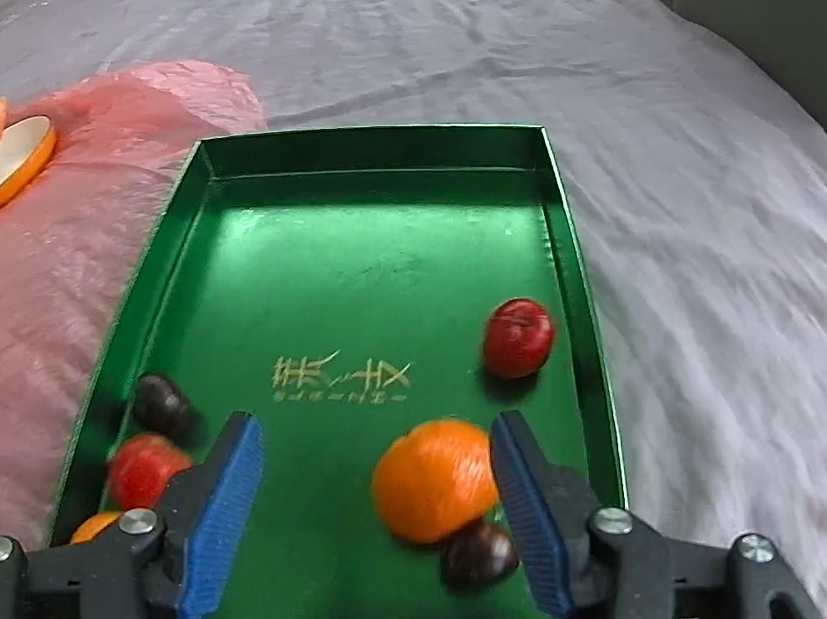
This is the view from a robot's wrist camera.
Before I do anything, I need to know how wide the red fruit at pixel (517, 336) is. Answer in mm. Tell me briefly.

Close to 28 mm.

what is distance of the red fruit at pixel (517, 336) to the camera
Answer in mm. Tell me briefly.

Maybe 202 mm.

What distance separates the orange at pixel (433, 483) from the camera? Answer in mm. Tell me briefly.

I'd say 156 mm.

